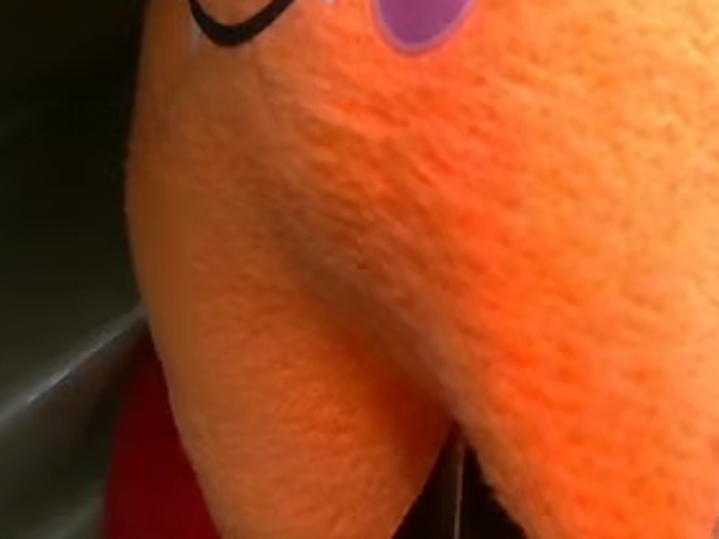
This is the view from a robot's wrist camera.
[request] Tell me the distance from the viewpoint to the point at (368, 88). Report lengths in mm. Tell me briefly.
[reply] Looks like 76 mm.
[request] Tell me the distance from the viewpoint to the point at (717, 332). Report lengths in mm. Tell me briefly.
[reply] Looks like 62 mm.
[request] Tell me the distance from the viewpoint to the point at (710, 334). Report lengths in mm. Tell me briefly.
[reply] Looks like 62 mm.
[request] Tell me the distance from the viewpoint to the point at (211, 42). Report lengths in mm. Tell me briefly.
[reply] Looks like 103 mm.
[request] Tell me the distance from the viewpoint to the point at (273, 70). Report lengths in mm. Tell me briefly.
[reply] Looks like 91 mm.
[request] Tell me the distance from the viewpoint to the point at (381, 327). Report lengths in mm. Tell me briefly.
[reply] Looks like 81 mm.
